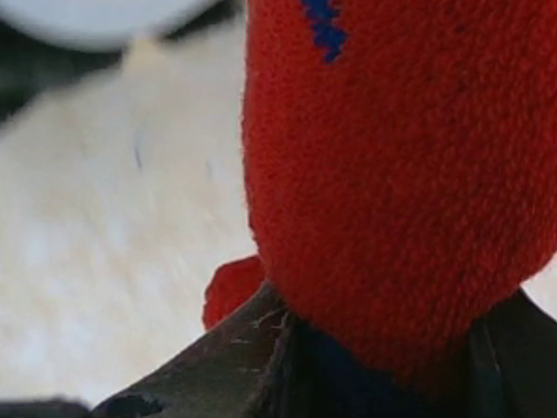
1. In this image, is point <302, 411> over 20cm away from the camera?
No.
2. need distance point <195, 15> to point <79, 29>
8.4cm.
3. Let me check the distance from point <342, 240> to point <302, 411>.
2.0cm.
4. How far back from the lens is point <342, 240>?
9.7cm.
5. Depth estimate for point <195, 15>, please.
27.0cm.
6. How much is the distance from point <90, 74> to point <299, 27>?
20.1cm.
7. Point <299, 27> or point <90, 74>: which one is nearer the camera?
Point <299, 27>.
